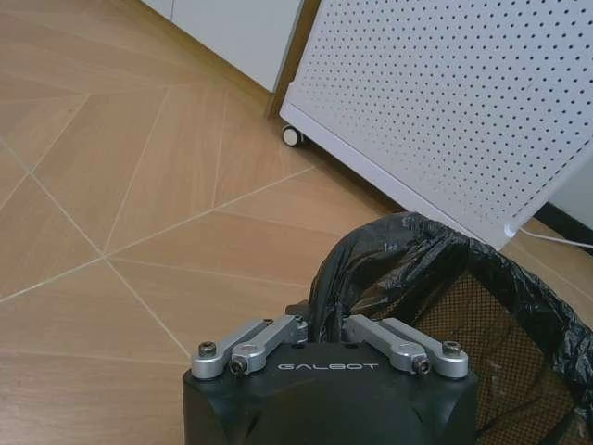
the surface at (414, 166) or the surface at (192, 60) nearer to camera -> That would be the surface at (414, 166).
How far apart are the surface at (105, 58) and the surface at (414, 166) in real space, point to point? -> Roughly 30.5 inches in a straight line.
camera to the surface at (305, 182) distance pls -> 31.5 inches, roughly.
Distance between the surface at (271, 138) and the surface at (78, 124) please -> 16.0 inches
How far off is the surface at (271, 138) from whoever took this picture? -> It's 34.9 inches away.
Which is nearer to the camera, would you say: the surface at (78, 124) or the surface at (105, 58)? -> I'd say the surface at (78, 124).
